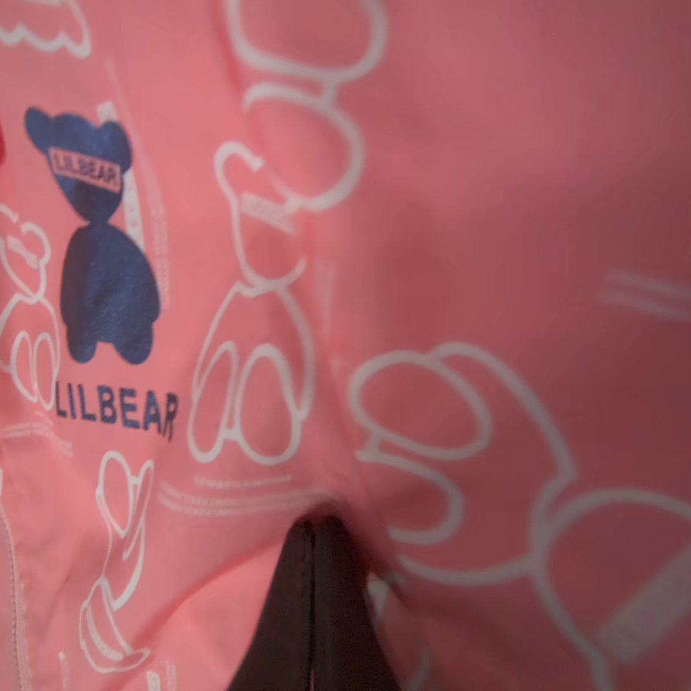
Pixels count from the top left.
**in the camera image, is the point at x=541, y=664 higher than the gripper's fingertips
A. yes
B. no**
B.

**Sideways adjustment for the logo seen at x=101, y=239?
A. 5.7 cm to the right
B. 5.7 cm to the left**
B.

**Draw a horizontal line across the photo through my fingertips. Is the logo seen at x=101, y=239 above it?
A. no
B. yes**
B.

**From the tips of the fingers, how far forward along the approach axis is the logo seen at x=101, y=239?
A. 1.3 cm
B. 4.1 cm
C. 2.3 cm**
B.

